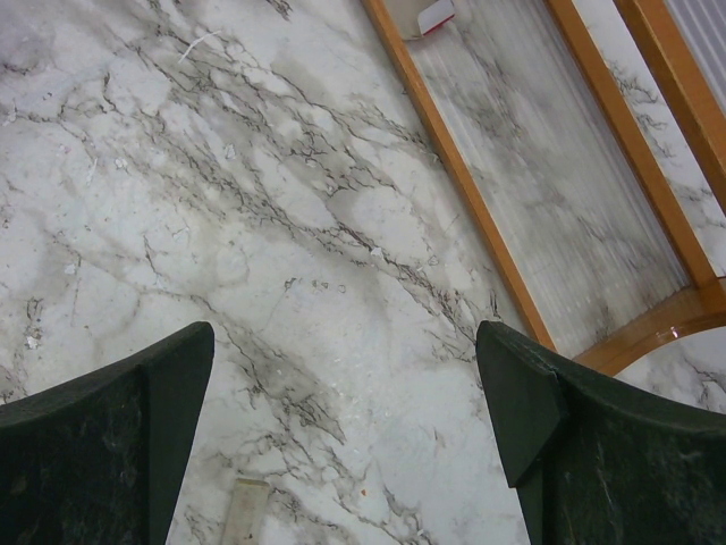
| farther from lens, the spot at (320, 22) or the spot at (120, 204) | the spot at (320, 22) |
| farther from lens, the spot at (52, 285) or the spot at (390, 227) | the spot at (390, 227) |
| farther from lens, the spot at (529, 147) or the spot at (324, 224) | the spot at (529, 147) |
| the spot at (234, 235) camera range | 11.6 in |
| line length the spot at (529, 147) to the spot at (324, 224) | 7.4 in |
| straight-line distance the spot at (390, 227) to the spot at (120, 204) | 7.1 in |
